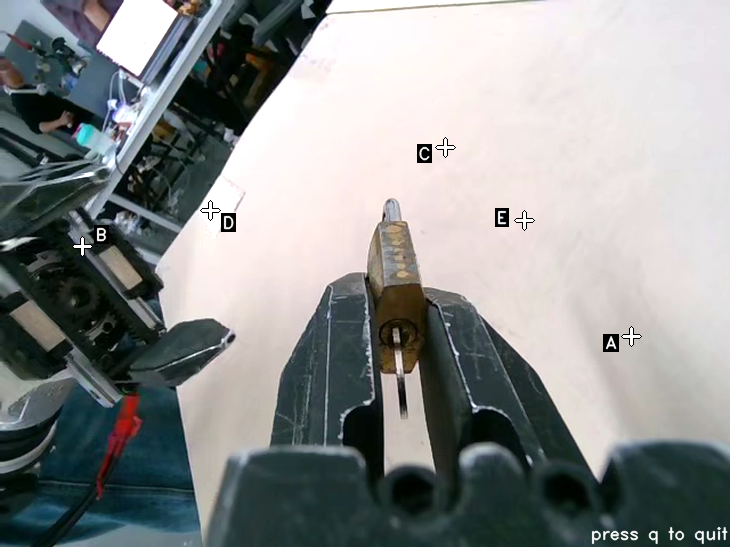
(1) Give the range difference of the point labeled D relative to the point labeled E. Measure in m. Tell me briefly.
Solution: The gap is 0.339m.
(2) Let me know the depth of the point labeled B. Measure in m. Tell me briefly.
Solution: The camera is 0.177m from the point labeled B.
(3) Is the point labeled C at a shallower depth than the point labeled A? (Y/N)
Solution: N
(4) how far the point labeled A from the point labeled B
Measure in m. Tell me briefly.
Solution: Around 0.208m.
